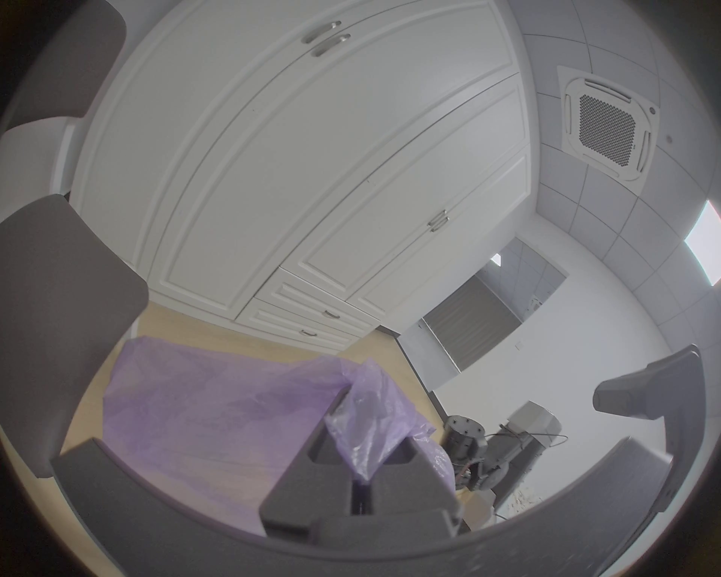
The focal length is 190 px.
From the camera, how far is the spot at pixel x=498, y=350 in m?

1.937

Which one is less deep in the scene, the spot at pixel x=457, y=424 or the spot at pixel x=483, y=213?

spot at pixel x=457, y=424

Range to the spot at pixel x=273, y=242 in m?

0.622

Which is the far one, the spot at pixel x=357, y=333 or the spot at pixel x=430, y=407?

spot at pixel x=430, y=407

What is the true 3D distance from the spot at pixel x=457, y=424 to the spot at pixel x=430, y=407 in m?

2.322

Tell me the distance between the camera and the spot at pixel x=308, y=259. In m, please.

0.729

